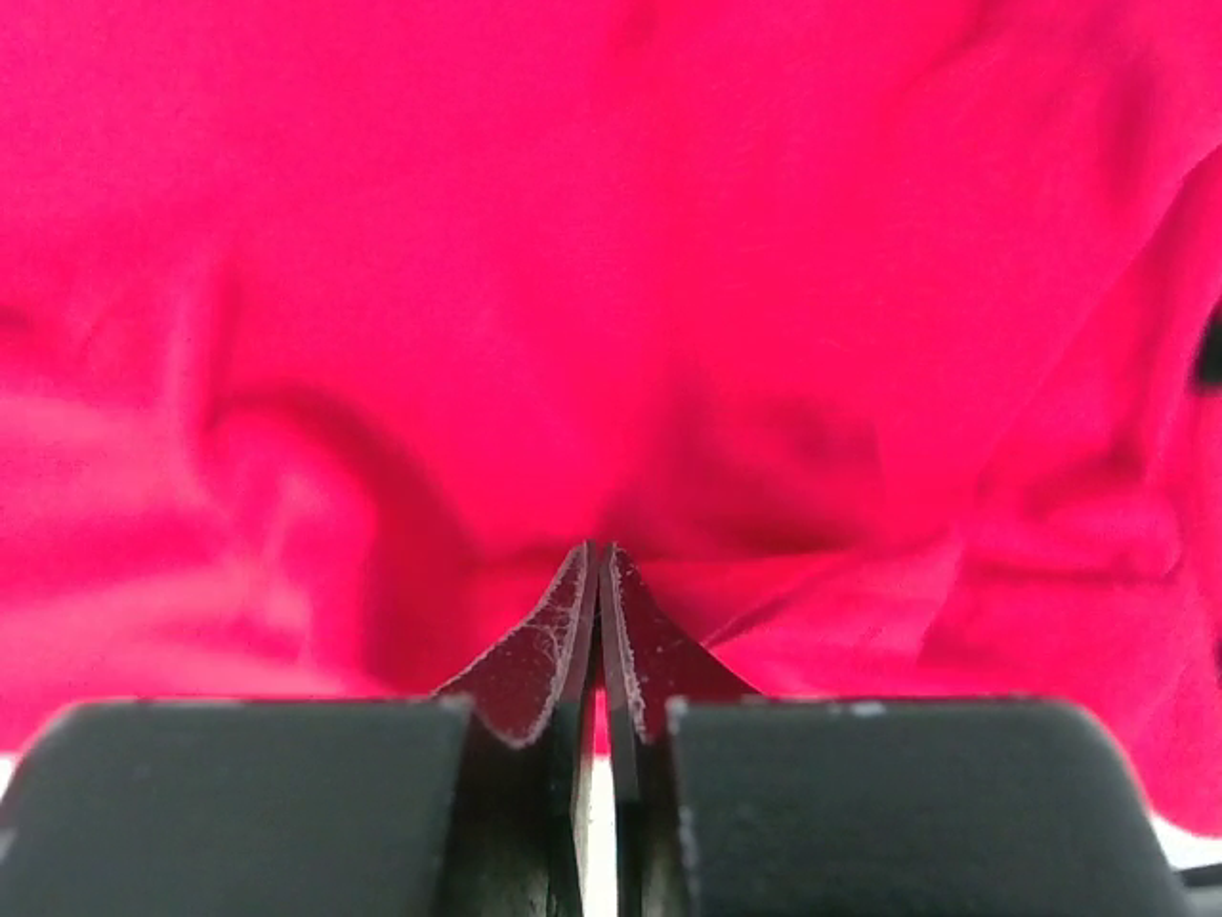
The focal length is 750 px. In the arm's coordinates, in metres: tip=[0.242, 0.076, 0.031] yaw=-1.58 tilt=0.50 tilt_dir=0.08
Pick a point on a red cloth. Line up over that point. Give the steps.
Red cloth: pixel (808, 300)
Spot straight below the gripper: (600, 537)
Offset right in the picture: about 0.040 m
Offset up in the picture: about 0.050 m
Picture right, in the arm's axes = (cos(yaw), sin(yaw)) = (cos(-1.58), sin(-1.58)) = (-0.009, -1.000)
Picture up, in the arm's axes = (-sin(yaw), cos(yaw)) = (1.000, -0.009)
Move = offset right * picture right + offset up * picture up = 0.040 * (-0.009, -1.000) + 0.050 * (1.000, -0.009) = (0.050, -0.040) m
Goal = tip + move = (0.242, 0.076) + (0.050, -0.040) = (0.292, 0.036) m
Distance to move = sqrt(0.050^2 + (-0.040)^2) = 0.064 m
Lined up already (within 0.02 m)? 0.064 >= 0.02, so no
